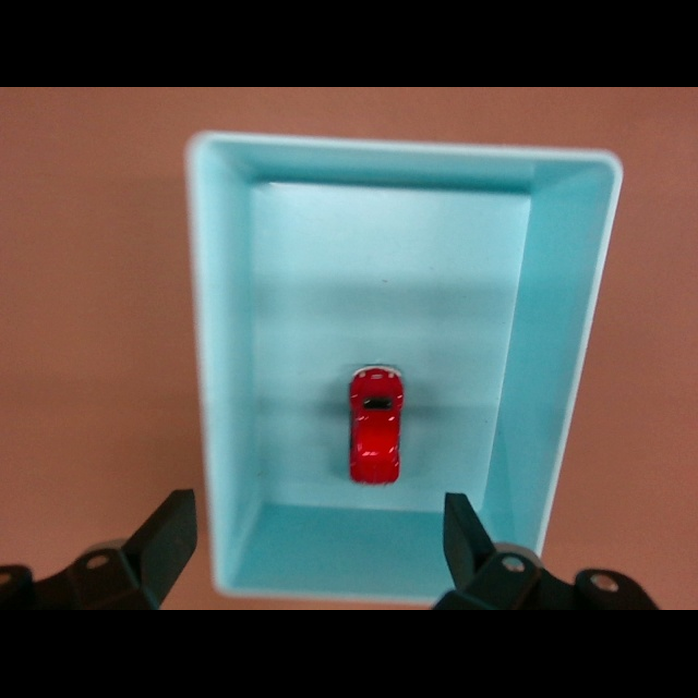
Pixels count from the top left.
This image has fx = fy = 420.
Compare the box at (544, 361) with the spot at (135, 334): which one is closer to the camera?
box at (544, 361)
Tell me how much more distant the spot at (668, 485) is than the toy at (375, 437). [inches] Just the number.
2.3
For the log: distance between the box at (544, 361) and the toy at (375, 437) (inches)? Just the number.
5.5
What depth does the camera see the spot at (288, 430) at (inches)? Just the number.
15.3
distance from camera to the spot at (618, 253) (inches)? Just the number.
13.5
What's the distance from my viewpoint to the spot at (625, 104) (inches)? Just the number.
12.3
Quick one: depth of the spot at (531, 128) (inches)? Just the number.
12.5
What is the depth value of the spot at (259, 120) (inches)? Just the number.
12.5
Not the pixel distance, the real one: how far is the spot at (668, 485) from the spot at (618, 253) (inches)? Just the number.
9.2
